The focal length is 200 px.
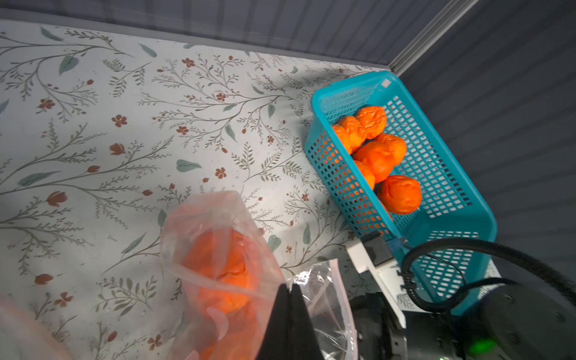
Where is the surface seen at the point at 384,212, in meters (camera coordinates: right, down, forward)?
(0.125, 0.040, 0.264)

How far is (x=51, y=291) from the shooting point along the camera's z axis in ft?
0.63

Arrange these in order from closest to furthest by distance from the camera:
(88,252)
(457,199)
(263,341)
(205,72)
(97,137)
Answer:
(263,341) < (88,252) < (97,137) < (205,72) < (457,199)

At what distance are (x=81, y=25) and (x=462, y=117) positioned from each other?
849mm

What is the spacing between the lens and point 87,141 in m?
0.24

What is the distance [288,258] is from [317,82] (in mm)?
374

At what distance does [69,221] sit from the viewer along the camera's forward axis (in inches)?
8.40

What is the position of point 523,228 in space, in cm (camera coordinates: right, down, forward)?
(59.2, 11.5, 50.8)

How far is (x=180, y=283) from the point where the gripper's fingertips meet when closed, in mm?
197

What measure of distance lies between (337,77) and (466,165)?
0.45 meters

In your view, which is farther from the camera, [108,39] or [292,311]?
[108,39]

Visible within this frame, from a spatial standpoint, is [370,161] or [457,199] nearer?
[370,161]

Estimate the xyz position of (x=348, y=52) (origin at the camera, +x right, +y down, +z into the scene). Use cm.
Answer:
(17.3, -34.3, 58.1)

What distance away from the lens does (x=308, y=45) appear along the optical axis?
0.51m

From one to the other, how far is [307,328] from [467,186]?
1.541 ft

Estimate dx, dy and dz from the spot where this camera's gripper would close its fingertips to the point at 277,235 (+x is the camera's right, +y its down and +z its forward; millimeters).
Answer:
(-16, 28, 208)

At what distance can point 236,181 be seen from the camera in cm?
30.6

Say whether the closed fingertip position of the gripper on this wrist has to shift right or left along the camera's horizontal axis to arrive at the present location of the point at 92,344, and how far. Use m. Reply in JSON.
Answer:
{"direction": "left", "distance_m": 0.185}

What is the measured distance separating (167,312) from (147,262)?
5.6 cm

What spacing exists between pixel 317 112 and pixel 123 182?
0.26m

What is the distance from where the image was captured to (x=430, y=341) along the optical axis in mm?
205

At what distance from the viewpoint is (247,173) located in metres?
0.32

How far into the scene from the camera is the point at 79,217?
0.714 feet

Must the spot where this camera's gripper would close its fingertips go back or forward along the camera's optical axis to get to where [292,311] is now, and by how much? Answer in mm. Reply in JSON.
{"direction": "back", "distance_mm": 19}

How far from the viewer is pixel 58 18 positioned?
286mm

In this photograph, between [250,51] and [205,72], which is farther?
[250,51]

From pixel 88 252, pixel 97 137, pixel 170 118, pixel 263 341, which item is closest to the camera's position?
pixel 263 341
